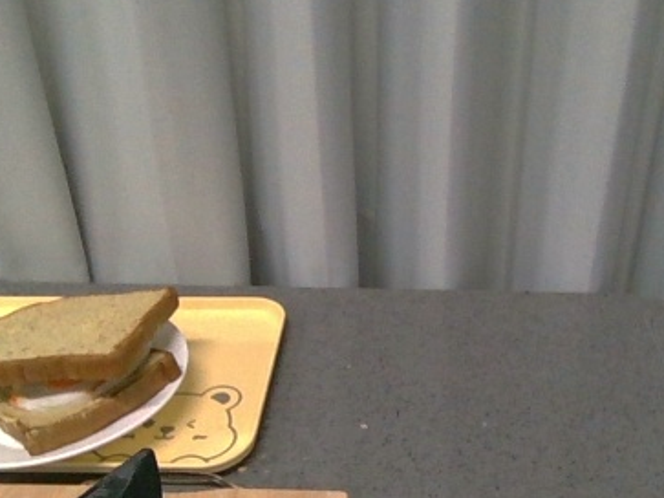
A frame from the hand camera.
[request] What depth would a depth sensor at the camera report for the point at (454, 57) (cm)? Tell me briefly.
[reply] From the viewpoint of this photo, the point at (454, 57) is 63.4 cm away.
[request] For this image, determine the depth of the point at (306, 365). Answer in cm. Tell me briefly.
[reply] Along the camera's viewing axis, the point at (306, 365) is 61.6 cm out.
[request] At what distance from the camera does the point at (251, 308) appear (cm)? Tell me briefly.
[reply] Along the camera's viewing axis, the point at (251, 308) is 69.5 cm out.
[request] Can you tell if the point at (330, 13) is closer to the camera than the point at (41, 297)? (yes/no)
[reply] Yes
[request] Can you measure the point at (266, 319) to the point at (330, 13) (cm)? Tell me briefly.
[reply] The 3D distance between the point at (266, 319) and the point at (330, 13) comes to 27.5 cm.
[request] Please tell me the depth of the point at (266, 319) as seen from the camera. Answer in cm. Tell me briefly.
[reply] The point at (266, 319) sits 68.3 cm from the camera.
